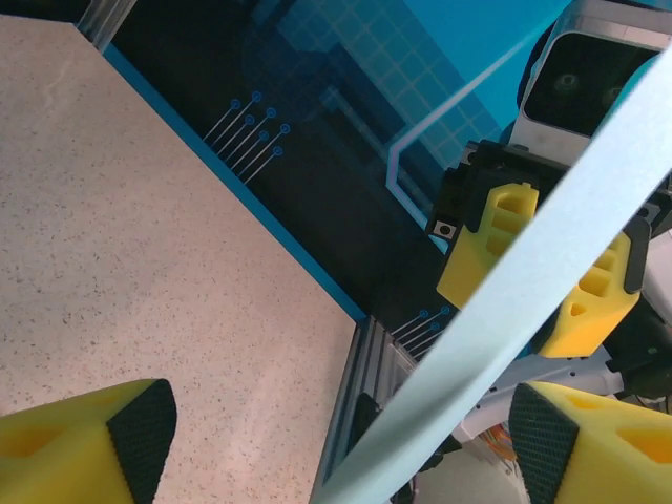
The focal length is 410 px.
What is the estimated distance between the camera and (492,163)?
19.6 centimetres

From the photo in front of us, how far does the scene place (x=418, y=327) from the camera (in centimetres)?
84.2

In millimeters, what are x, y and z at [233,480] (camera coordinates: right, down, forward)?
(-103, 230, 408)

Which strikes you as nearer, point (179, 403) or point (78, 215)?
point (179, 403)

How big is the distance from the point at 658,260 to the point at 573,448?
328 mm

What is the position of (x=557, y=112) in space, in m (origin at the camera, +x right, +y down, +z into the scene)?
(0.097, -0.061, 0.177)

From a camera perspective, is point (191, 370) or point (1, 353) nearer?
point (1, 353)

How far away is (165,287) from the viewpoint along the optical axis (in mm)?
488

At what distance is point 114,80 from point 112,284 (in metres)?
0.40

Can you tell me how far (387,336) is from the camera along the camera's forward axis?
848mm

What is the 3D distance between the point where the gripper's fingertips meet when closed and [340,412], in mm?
540

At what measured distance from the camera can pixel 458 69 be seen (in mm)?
646

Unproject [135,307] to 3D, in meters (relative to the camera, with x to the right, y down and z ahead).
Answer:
(-0.217, 0.060, 0.441)

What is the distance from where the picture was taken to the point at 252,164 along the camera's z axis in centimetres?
77.6

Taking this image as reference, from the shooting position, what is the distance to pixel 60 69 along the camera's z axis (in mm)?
573

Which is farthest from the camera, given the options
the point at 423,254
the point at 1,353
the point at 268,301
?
the point at 423,254

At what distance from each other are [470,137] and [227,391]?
0.54 metres

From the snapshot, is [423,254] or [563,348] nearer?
[563,348]

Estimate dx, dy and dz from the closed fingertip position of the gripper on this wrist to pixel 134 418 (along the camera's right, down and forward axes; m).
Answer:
(-0.040, -0.002, -0.016)

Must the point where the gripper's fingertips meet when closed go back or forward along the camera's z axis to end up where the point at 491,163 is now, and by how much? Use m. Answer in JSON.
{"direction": "forward", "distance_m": 0.104}

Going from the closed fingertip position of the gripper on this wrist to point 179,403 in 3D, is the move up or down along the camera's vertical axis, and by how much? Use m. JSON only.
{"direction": "down", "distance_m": 0.120}

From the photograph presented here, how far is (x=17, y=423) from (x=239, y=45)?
0.74 metres

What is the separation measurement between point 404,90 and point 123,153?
445 millimetres

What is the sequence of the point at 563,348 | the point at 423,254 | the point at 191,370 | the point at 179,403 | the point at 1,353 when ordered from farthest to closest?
the point at 423,254
the point at 191,370
the point at 179,403
the point at 1,353
the point at 563,348

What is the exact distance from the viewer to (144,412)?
0.08m

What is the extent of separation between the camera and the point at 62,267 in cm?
40.4

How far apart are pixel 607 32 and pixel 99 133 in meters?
0.59
